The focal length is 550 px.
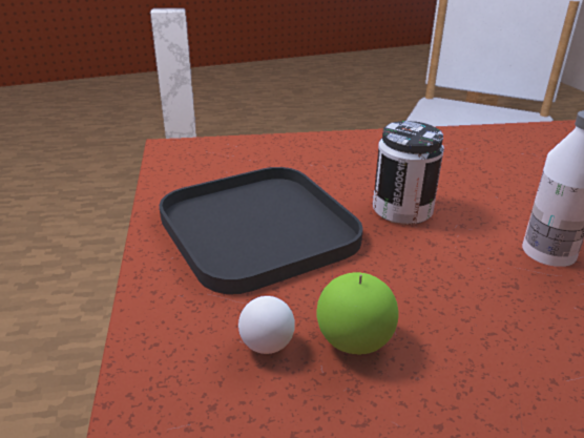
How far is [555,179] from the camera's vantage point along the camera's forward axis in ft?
2.101

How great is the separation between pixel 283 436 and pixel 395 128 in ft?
1.417

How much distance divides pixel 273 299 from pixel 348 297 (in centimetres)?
7.6

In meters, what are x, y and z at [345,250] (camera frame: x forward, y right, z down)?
(0.689, 0.067, 0.040)

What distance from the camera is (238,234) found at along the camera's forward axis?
2.416 feet

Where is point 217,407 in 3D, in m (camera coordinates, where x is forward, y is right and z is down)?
(0.506, -0.068, 0.172)

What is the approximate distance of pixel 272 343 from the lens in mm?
533

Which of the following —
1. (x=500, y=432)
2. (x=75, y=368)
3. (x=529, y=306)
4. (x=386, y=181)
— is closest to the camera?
(x=500, y=432)

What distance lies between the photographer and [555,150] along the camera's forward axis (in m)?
0.645

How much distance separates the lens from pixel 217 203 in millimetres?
805

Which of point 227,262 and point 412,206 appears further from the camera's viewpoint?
point 412,206

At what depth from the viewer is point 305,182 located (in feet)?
2.756

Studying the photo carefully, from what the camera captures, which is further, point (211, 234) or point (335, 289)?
point (211, 234)

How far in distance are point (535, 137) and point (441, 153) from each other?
409 mm

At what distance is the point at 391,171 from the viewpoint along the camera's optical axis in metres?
0.728

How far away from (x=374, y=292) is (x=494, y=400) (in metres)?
0.149

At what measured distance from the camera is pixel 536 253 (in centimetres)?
69.5
